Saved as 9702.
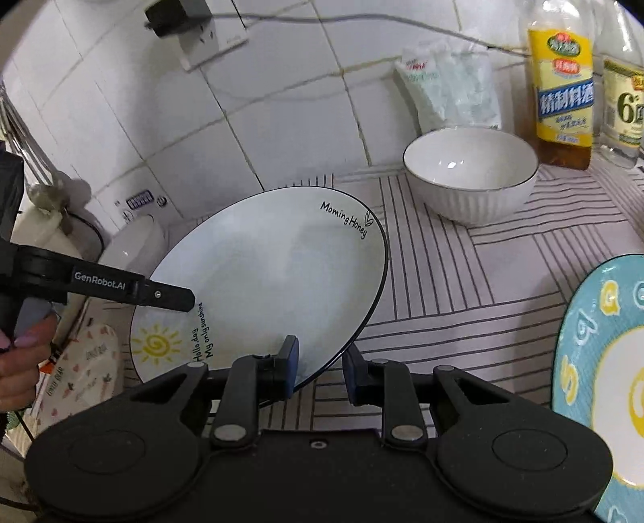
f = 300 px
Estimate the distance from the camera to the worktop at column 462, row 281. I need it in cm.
19.8 centimeters.
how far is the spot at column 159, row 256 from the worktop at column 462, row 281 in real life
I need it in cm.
34.0 centimeters.
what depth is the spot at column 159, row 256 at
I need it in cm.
34.1 centimeters.
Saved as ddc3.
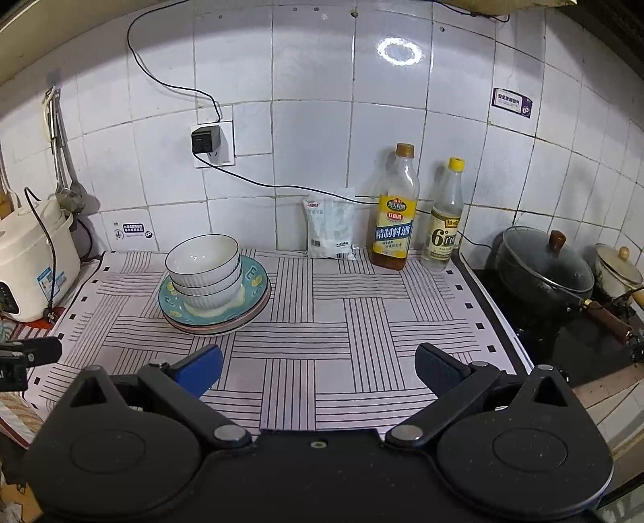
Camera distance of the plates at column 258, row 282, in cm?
51.3 centimeters.
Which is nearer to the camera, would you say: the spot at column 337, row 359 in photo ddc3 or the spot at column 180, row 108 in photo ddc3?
The spot at column 337, row 359 in photo ddc3.
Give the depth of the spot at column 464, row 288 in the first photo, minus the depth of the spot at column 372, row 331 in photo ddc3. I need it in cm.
-26.1 centimeters.
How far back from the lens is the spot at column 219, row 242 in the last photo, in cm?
48.4 centimeters.
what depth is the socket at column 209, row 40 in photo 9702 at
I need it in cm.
24.6 centimeters.
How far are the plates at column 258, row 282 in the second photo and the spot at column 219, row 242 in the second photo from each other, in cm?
9.6 centimeters.
